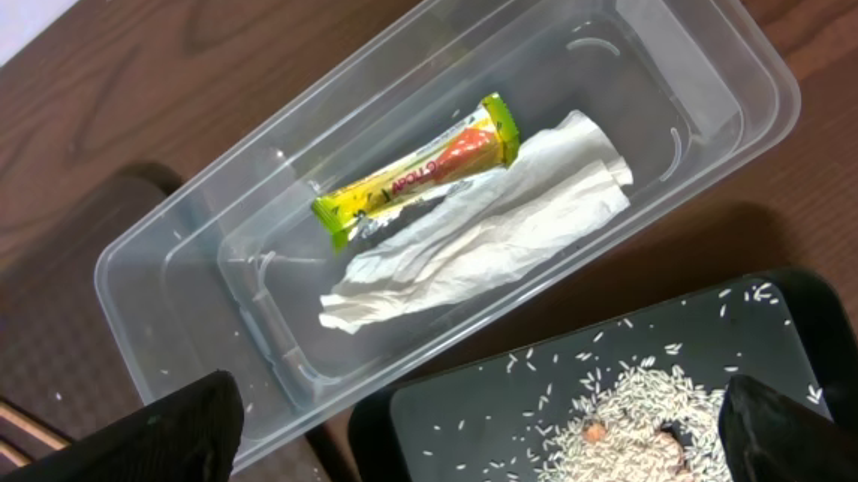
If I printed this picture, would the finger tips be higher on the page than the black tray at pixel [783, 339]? no
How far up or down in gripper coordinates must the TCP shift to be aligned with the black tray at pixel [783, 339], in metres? down 0.091 m
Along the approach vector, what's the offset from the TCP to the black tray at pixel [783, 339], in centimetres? roughly 15.1 cm
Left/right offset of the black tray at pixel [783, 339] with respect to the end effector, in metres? right 0.171 m
